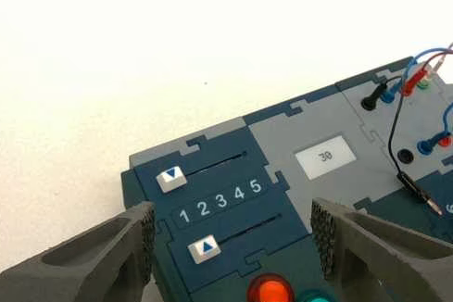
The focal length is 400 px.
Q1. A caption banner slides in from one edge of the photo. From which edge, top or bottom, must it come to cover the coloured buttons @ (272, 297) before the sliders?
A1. bottom

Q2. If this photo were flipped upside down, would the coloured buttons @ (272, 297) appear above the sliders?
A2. yes

